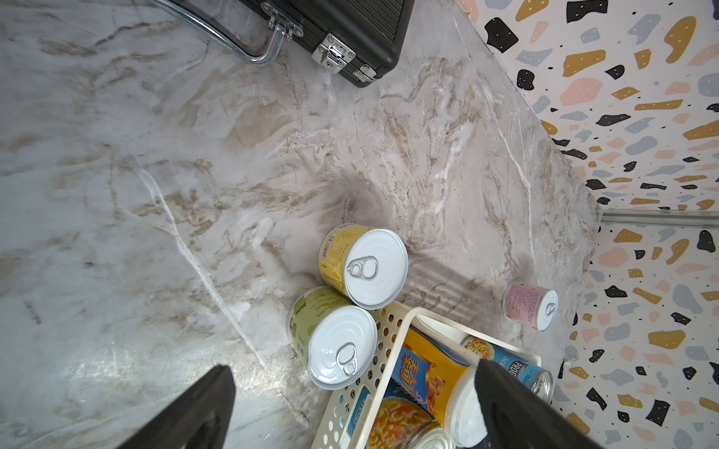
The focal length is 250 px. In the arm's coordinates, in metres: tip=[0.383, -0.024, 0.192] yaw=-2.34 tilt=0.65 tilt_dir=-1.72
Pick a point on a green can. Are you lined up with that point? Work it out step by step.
Green can: at (330, 328)
Going straight down, the gripper lands at: (258, 272)
Error right in the picture ≈ 0.048 m
Error up in the picture ≈ -0.043 m
Picture right, in the arm's axes = (cos(yaw), sin(yaw)) = (cos(-2.34), sin(-2.34)) = (-0.696, -0.718)
Picture up, in the arm's axes = (-sin(yaw), cos(yaw)) = (0.718, -0.696)
Move = error right × picture right + error up × picture up = 0.048 × (-0.696, -0.718) + (-0.043) × (0.718, -0.696) = (-0.064, -0.005) m
Goal = tip + move = (0.383, -0.024) + (-0.064, -0.005) = (0.319, -0.029) m
Distance to move = √((-0.064)² + (-0.005)²) = 0.064 m
Lined up (within 0.02 m)? 0.064 ≥ 0.02, so no
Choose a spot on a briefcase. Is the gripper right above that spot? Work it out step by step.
Briefcase: at (350, 33)
Going straight down, the gripper lands at: (258, 272)
Error right in the picture ≈ 0.067 m
Error up in the picture ≈ 0.190 m
Picture right, in the arm's axes = (cos(yaw), sin(yaw)) = (cos(-2.34), sin(-2.34)) = (-0.696, -0.718)
Picture up, in the arm's axes = (-sin(yaw), cos(yaw)) = (0.718, -0.696)
Move = error right × picture right + error up × picture up = 0.067 × (-0.696, -0.718) + 0.190 × (0.718, -0.696) = (0.090, -0.180) m
Goal = tip + move = (0.383, -0.024) + (0.090, -0.180) = (0.473, -0.204) m
Distance to move = √(0.090² + (-0.180)²) = 0.201 m
Lined up (within 0.02 m)? 0.201 ≥ 0.02, so no
